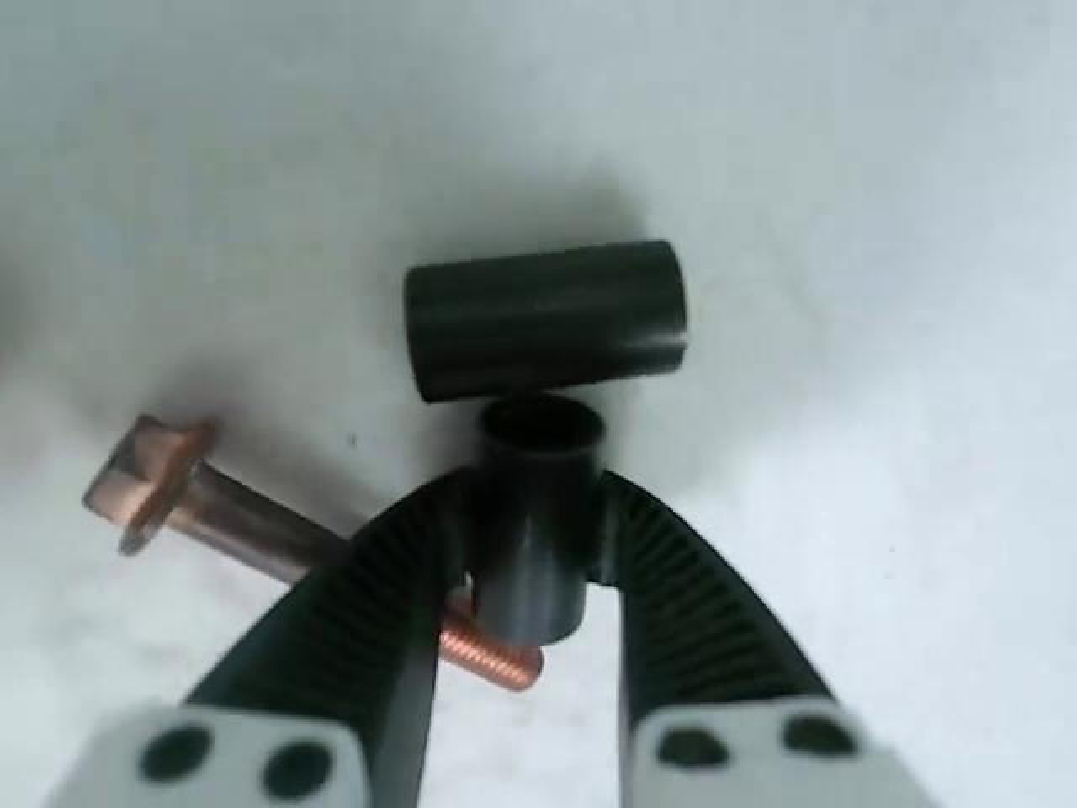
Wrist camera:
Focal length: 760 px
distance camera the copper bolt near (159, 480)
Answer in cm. 9.8 centimetres.
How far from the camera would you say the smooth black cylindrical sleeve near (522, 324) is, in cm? 9.6 centimetres.
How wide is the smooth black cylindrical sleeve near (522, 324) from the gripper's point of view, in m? 0.018 metres.
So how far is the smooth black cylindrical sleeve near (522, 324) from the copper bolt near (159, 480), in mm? 51 millimetres.
